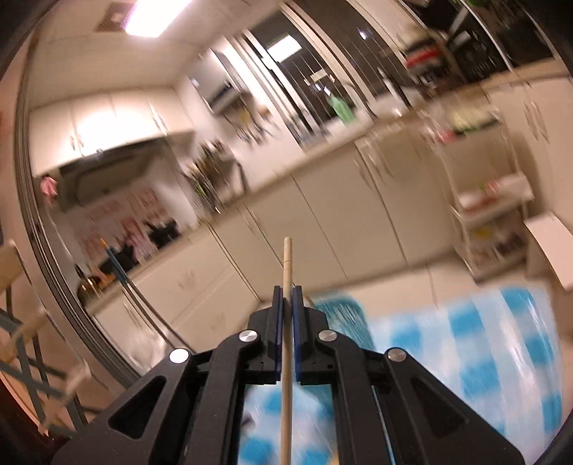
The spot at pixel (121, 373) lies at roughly 670 mm from the camera.
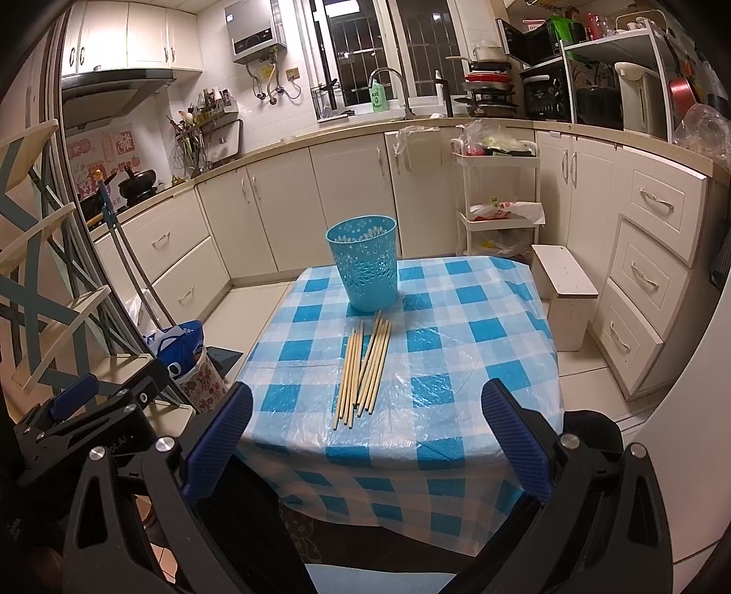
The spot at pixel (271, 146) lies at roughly 1597 mm from the camera.
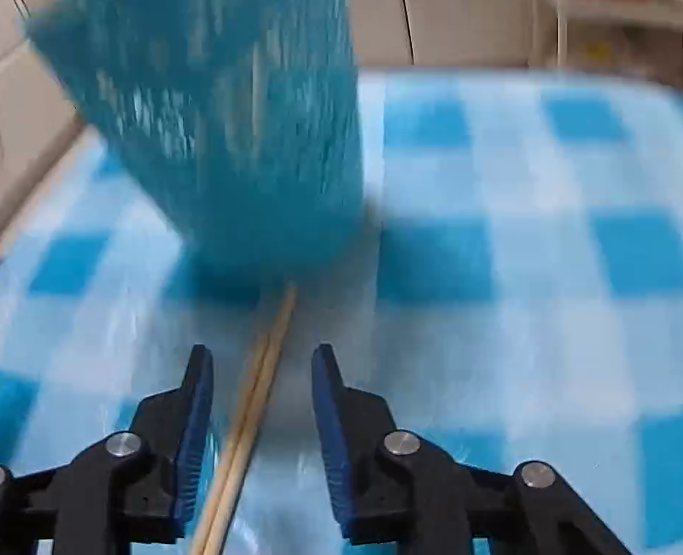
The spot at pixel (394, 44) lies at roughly 1004 mm from the camera.
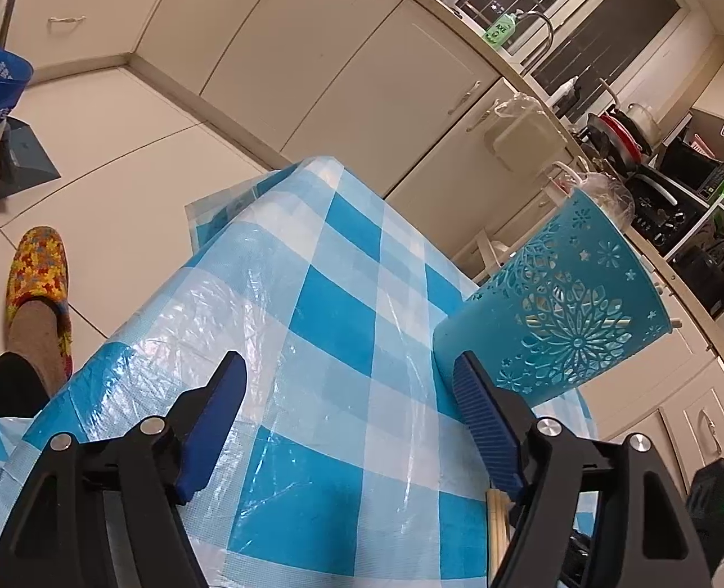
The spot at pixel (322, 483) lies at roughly 132 mm from the camera.
